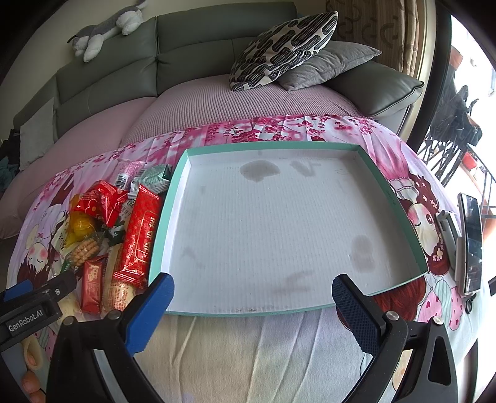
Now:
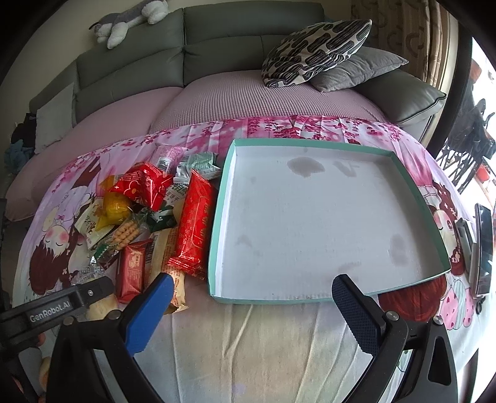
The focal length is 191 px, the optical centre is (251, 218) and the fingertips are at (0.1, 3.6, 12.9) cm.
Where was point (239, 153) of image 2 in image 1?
[192, 163]
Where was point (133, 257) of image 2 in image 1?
[92, 271]
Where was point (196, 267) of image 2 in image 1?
[141, 280]
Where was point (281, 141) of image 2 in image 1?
[235, 146]
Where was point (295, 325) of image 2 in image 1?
[238, 338]
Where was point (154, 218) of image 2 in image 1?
[111, 233]
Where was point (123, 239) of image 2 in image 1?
[81, 256]
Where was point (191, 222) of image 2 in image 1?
[134, 237]
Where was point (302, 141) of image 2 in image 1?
[258, 144]
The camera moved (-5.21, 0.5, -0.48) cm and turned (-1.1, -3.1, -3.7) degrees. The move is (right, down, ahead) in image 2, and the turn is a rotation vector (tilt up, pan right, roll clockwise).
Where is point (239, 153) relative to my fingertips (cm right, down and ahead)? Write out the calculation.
Same point in image 1: (192, 163)
Lens distortion: too large to triangulate
Depth ≈ 28.3 cm
Right of the camera ≈ -1.8 cm
Down from the camera ≈ -10.0 cm
From the fingertips = (right, down, depth) - fingertips = (-1.8, -10.0, 28.3) - (0.1, 3.6, 12.9) = (-1.9, -13.6, 15.4) cm
Is that point where the fingertips would close? no
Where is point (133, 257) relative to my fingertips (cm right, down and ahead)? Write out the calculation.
Same point in image 1: (92, 271)
Lens distortion: too large to triangulate
Depth ≈ 16.9 cm
Right of the camera ≈ -12.3 cm
Down from the camera ≈ 4.0 cm
From the fingertips = (right, down, depth) - fingertips = (-12.3, 4.0, 16.9) - (0.1, 3.6, 12.9) = (-12.4, 0.4, 4.0) cm
Is that point where the fingertips would close? no
